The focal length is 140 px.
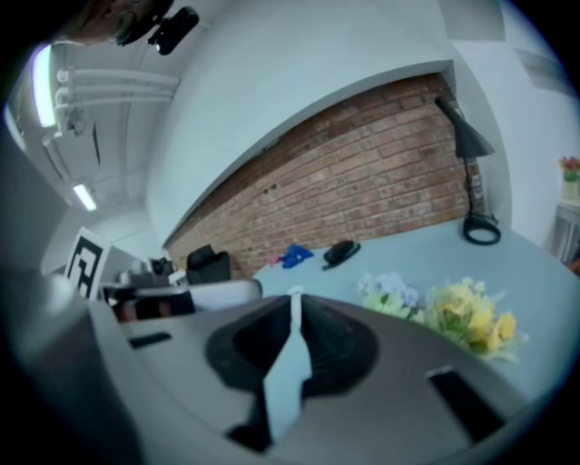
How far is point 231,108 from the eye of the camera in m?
0.60

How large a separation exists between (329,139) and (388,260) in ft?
1.95

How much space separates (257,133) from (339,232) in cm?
67.1

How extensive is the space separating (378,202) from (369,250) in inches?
8.87

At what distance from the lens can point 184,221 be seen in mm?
1716

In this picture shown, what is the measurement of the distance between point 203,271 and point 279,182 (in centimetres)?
107.3

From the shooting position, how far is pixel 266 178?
2.650ft

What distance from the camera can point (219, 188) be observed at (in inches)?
41.89

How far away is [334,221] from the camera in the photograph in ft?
2.29

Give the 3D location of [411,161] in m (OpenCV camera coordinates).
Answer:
(0.524, -0.303, 0.423)

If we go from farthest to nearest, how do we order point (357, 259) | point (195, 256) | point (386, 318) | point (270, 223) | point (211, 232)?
point (211, 232)
point (195, 256)
point (270, 223)
point (357, 259)
point (386, 318)

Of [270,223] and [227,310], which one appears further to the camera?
[270,223]

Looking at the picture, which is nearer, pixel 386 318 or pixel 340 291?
pixel 386 318

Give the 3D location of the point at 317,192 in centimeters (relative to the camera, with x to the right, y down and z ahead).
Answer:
(14.3, -20.8, 69.0)

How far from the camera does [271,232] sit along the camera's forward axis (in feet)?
3.06

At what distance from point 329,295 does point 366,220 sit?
41.7 centimetres

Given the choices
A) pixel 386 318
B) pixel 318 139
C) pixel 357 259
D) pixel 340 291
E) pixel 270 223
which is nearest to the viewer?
pixel 386 318

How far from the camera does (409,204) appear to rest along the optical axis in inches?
19.23

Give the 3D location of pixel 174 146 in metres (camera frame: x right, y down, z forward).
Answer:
(-1.254, -0.913, 1.058)

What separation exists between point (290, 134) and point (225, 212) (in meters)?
0.83

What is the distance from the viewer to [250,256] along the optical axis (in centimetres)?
115.6

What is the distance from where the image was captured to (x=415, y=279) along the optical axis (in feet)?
0.96

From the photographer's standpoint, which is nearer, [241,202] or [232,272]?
[241,202]
